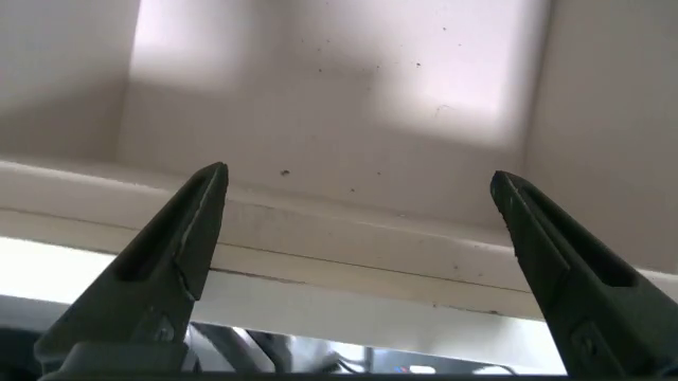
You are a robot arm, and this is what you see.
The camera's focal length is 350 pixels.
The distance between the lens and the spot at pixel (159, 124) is 27.0 centimeters.
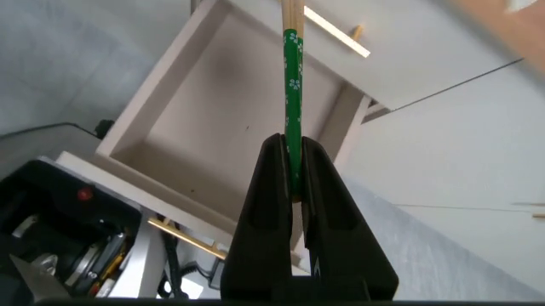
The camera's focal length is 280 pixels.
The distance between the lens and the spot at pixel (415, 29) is 35.0 centimeters.
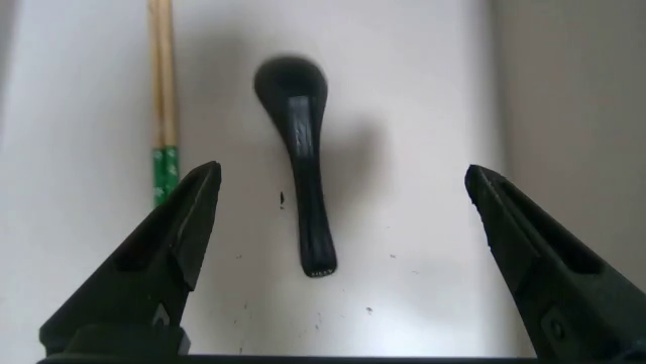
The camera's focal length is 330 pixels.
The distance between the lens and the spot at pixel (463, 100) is 24.8 centimeters.
